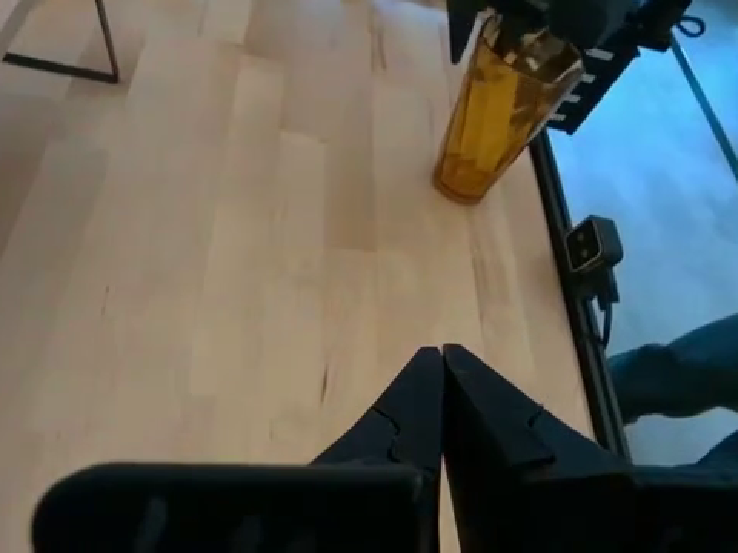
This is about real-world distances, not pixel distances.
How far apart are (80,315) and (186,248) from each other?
0.093 m

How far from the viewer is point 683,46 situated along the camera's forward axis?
265.6 cm

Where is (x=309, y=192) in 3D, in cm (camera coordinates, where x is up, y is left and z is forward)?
(8.0, 5.6, 48.1)

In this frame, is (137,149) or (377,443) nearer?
(377,443)

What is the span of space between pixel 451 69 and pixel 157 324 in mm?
477

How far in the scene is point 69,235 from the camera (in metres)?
0.404

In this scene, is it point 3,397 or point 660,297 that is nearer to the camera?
point 3,397

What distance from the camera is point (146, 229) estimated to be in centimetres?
42.2

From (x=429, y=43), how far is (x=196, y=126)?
342 millimetres

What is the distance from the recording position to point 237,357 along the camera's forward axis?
387 mm

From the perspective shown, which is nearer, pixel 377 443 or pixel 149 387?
pixel 377 443

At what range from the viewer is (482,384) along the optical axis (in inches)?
3.23

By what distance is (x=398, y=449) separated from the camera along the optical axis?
6.1 cm

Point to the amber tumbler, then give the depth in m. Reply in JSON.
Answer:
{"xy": [489, 111], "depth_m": 0.423}

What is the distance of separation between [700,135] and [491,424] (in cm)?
273.3

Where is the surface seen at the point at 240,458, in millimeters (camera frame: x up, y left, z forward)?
(-128, 90, 352)

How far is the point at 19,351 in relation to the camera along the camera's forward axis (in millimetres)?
353

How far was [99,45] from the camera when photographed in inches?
20.11
